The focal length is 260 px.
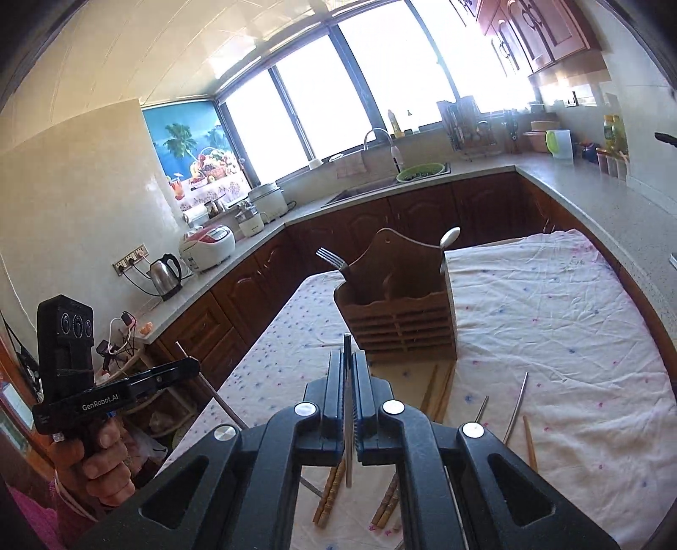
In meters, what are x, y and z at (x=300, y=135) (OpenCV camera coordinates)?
(-0.381, -1.350, 1.956)

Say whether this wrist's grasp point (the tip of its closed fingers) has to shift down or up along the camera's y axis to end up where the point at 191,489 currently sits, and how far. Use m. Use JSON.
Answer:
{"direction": "down", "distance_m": 0.018}

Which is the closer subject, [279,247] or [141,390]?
[141,390]

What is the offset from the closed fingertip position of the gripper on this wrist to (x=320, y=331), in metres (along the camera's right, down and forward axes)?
(-0.049, 0.047, 0.399)

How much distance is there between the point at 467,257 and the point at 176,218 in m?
1.786

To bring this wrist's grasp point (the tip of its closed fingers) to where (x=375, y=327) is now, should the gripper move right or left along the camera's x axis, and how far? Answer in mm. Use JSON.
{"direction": "right", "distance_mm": 41}

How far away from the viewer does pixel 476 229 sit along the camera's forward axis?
4.059ft

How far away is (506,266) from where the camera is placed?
0.457 metres

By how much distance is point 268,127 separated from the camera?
6.583 feet

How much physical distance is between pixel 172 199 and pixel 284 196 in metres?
1.004

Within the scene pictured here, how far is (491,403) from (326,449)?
0.275 metres

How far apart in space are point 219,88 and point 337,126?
136.7 centimetres

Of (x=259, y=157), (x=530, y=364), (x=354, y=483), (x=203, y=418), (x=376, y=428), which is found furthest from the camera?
(x=259, y=157)

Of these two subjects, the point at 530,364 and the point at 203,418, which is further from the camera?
the point at 203,418

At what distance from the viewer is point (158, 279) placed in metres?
1.189

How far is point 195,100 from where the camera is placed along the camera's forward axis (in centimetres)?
166.4

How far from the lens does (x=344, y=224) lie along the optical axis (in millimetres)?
1505

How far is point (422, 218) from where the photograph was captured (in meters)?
1.319

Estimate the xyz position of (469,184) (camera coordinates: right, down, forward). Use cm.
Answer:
(62.5, -52.9, 112.1)

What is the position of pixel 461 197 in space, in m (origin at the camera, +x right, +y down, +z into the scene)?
(0.597, -0.472, 1.174)

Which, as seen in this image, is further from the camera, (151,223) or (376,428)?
(151,223)

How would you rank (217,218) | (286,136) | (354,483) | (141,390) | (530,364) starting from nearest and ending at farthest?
(141,390), (354,483), (530,364), (217,218), (286,136)

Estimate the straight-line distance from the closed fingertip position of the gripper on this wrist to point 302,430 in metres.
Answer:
0.059

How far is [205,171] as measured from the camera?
1842 millimetres

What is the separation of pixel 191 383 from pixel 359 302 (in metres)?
1.066

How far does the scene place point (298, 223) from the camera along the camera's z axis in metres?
1.611

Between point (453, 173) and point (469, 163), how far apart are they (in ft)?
0.843
